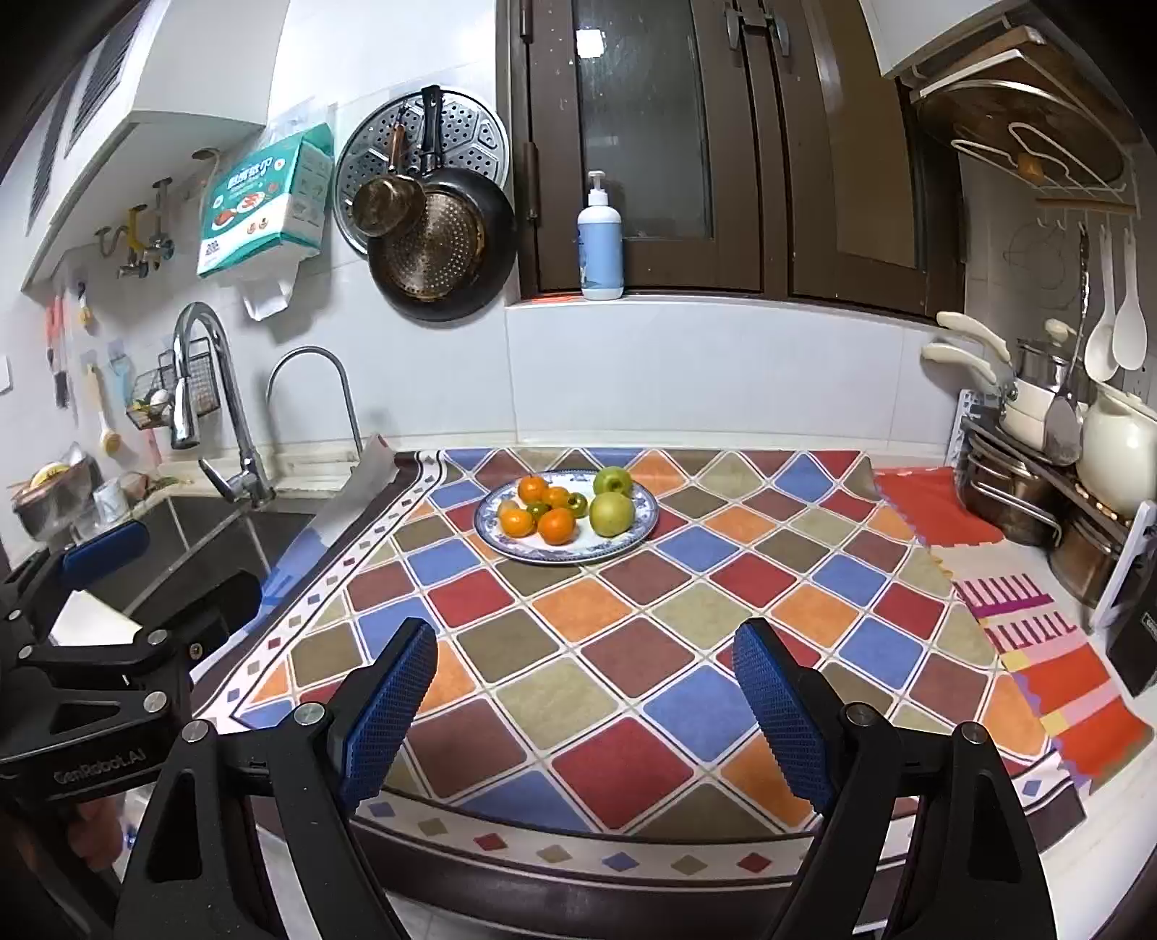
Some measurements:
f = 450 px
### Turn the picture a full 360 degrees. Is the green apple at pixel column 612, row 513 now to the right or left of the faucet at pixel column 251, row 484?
right

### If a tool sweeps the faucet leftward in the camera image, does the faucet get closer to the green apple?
no

